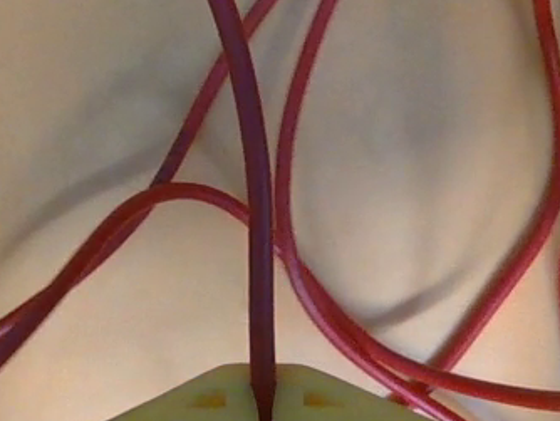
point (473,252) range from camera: 0.14 m
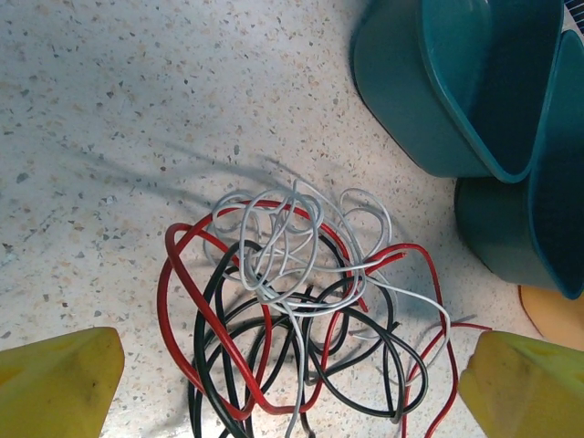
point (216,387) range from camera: 0.18 m
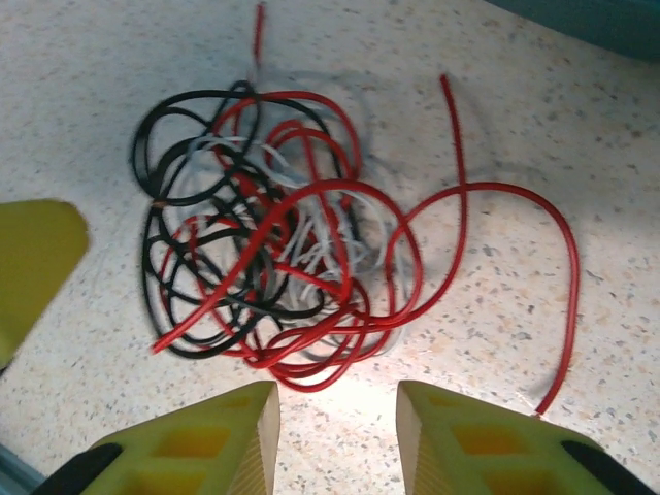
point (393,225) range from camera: 0.19 m
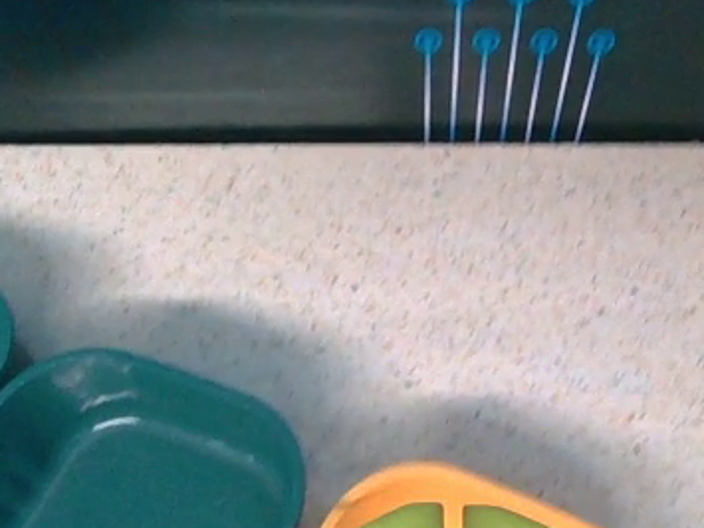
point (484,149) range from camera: 0.55 m
